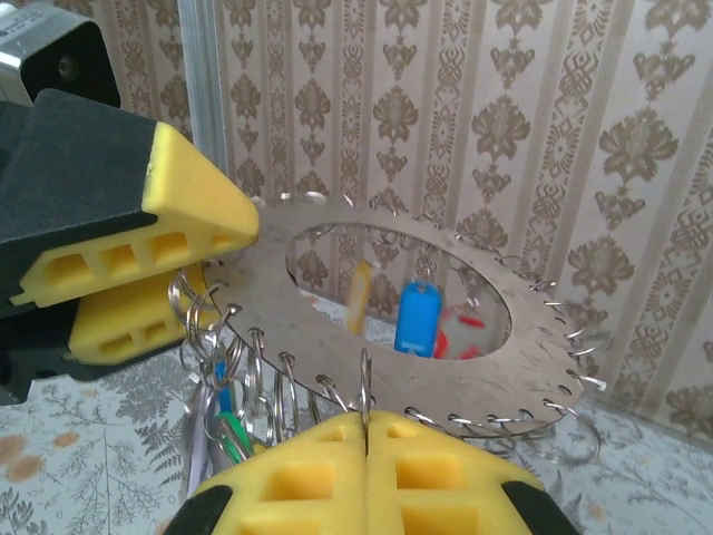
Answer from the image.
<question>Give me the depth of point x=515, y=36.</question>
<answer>About 468 millimetres</answer>
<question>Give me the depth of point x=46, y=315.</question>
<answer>About 130 millimetres</answer>
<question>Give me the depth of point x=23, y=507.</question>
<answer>About 372 millimetres</answer>
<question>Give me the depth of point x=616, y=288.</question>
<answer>About 494 millimetres</answer>
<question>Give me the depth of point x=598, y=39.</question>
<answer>About 427 millimetres</answer>
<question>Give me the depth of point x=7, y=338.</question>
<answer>About 126 millimetres</answer>
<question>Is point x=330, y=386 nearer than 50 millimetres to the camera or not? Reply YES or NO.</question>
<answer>NO</answer>
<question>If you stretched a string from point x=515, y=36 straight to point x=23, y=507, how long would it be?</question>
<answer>About 655 millimetres</answer>
